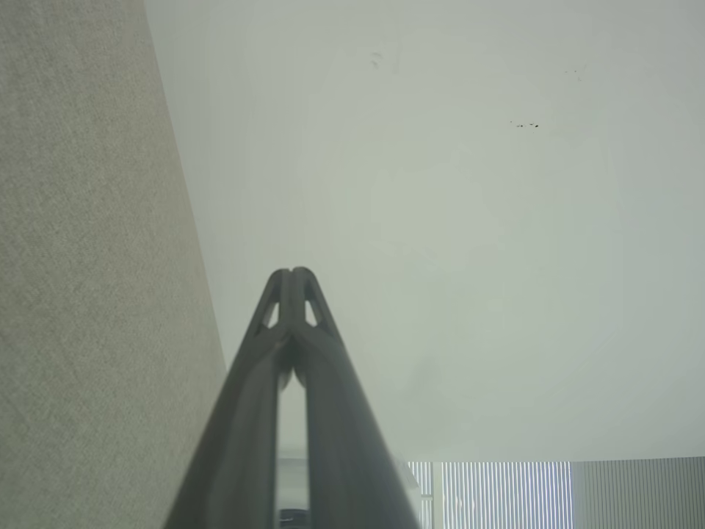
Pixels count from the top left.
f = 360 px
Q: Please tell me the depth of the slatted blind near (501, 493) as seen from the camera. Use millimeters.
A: About 1089 mm
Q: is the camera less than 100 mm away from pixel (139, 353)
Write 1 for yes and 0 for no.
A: 0
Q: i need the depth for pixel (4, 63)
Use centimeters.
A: About 13 cm
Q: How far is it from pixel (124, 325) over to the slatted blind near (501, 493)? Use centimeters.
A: About 121 cm
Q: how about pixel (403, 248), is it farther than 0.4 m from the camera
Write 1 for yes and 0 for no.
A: 1
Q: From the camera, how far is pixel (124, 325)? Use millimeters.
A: About 222 mm
